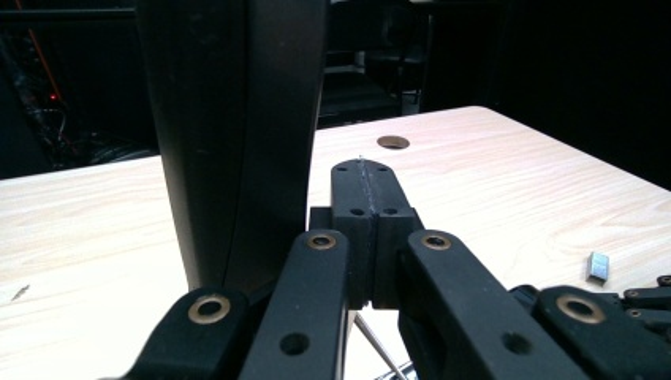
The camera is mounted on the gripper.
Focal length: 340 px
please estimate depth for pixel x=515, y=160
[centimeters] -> Looks like 49 centimeters.
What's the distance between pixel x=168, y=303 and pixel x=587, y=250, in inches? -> They're about 15 inches apart.
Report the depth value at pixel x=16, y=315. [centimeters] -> 27 centimeters or so.
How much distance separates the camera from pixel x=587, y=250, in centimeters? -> Roughly 34 centimeters from the viewpoint.
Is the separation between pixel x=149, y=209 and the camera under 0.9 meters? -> yes
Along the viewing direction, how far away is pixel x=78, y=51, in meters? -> Approximately 1.39 meters.
